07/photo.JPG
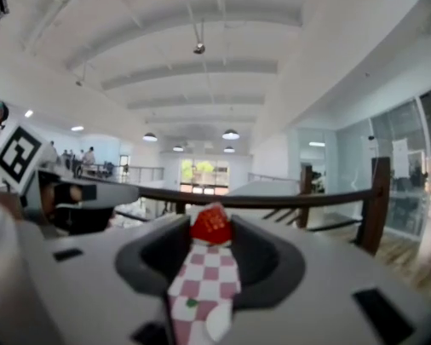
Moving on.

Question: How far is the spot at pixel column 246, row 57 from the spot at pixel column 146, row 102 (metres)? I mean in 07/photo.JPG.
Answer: 4.19

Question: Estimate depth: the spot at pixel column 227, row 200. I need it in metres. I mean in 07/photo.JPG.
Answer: 0.75

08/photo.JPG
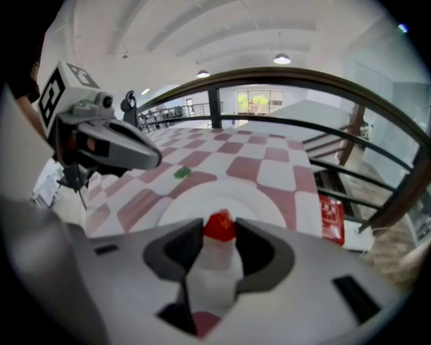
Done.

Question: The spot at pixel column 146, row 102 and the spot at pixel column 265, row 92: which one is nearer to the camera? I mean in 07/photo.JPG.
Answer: spot at pixel column 265, row 92

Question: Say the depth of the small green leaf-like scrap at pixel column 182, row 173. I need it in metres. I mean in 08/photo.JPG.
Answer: 0.25

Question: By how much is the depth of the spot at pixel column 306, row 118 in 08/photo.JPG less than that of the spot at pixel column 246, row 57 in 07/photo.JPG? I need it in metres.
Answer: 1.00

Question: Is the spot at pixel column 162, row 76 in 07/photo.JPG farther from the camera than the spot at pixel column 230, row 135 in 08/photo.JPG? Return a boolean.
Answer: true

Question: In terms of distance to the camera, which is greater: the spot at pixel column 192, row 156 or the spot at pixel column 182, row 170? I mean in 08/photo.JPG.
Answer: spot at pixel column 192, row 156

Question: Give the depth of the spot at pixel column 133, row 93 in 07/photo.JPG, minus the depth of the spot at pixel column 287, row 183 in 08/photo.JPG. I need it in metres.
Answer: 3.47

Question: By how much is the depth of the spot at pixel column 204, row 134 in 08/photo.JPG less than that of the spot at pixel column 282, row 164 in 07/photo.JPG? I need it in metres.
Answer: 2.98

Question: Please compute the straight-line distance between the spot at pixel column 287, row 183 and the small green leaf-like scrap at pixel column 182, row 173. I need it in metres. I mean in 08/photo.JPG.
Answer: 0.24

